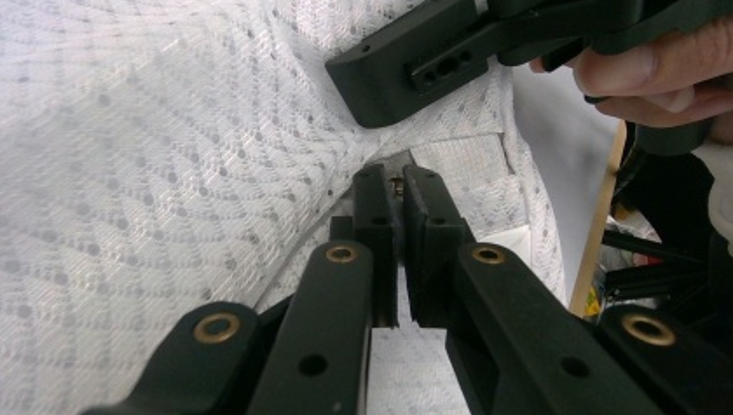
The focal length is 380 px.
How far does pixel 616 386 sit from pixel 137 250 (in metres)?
0.096

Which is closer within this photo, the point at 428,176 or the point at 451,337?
the point at 451,337

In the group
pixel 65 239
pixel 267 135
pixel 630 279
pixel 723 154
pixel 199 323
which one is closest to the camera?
pixel 199 323

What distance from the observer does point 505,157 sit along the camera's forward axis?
13.0cm

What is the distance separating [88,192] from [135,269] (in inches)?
0.81

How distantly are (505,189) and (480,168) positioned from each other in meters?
0.011

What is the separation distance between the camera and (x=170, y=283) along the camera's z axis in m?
0.091

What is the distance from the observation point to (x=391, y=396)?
0.345 ft

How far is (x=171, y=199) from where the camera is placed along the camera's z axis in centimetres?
9.6

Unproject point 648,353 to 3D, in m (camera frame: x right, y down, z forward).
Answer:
(0.041, 0.021, 0.055)

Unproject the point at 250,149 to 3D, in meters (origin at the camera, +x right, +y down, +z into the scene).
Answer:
(-0.034, -0.017, 0.110)

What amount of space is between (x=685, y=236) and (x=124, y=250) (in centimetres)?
174.0

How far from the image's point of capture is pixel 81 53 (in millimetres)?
93

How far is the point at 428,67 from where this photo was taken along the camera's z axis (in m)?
0.094

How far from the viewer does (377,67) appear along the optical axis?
0.316ft

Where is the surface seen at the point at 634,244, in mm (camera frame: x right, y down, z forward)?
(896, 125, 1251)

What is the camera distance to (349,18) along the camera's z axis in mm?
106

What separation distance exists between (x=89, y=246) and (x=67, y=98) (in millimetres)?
35

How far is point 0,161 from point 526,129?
0.662 ft

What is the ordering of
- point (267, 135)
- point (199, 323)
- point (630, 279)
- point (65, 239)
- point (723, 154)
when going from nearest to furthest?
1. point (199, 323)
2. point (65, 239)
3. point (267, 135)
4. point (723, 154)
5. point (630, 279)

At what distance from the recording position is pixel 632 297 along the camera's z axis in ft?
4.326

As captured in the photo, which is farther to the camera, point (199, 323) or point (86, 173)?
point (86, 173)

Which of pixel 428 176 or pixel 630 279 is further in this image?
pixel 630 279
